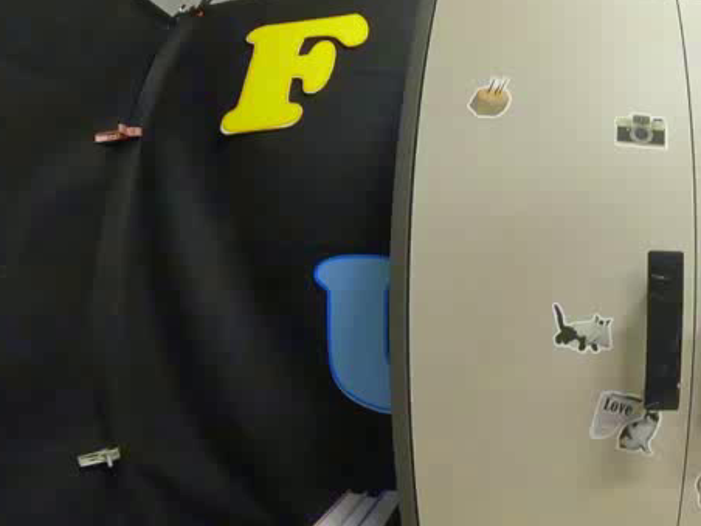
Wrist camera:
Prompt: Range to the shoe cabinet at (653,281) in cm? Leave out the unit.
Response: 32.6

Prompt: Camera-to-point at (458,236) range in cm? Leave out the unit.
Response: 42.3

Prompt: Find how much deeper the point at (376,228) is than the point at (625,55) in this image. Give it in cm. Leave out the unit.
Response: 49.3

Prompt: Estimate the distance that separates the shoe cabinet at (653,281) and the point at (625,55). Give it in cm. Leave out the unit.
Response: 26.0

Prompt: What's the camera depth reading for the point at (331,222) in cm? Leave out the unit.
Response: 91.0

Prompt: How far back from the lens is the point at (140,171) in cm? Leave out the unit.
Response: 98.0

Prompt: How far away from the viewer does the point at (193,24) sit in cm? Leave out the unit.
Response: 104.9

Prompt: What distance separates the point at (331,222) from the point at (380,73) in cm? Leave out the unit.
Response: 34.5

